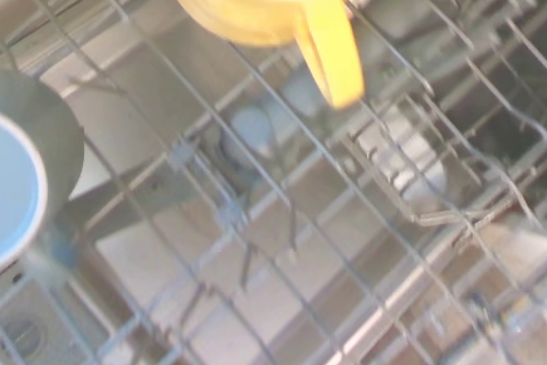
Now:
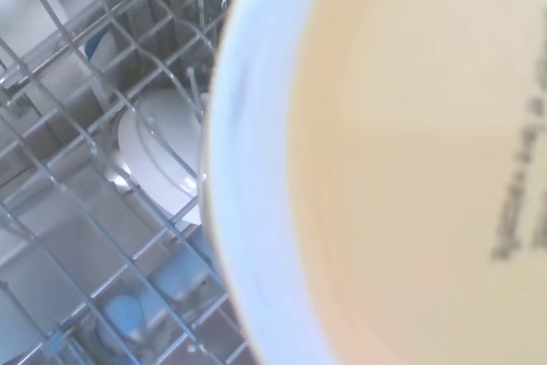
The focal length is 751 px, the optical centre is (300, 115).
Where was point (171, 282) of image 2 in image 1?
[300, 97]
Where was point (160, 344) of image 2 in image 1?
[287, 161]
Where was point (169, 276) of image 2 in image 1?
[297, 90]
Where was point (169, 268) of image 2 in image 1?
[295, 83]
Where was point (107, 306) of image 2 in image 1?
[233, 118]
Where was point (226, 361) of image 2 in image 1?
[359, 182]
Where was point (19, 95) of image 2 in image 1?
out of view
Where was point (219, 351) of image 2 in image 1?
[350, 171]
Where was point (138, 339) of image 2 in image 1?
[267, 154]
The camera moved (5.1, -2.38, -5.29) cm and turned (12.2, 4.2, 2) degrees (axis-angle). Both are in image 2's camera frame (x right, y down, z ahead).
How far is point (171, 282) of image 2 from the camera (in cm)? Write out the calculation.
In image 1: (300, 97)
Lens distortion: small
Without the rotation = (300, 97) rotated by (-12.2, -4.2, -2) degrees = (246, 260)
Parallax in x = 246 - 171 = 75 px
Pixels from centre = 246 - 300 = -54 px
Depth = (focal length · move right - pixels from centre · move ahead) / parallax = (751 · 5.1 - (-54) · (-5.29)) / 75 = (3830.1 - 285.66) / 75 = 3544.44 / 75 = 47.3 cm
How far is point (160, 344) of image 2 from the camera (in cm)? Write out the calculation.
In image 1: (287, 161)
Lens distortion: small
Without the rotation = (287, 161) rotated by (-12.2, -4.2, -2) degrees = (235, 328)
Parallax in x = 235 - 160 = 75 px
Pixels from centre = 235 - 300 = -65 px
Depth = (focal length · move right - pixels from centre · move ahead) / parallax = (751 · 5.1 - (-65) · (-5.29)) / 75 = (3830.1 - 343.85) / 75 = 3486.25 / 75 = 46.5 cm
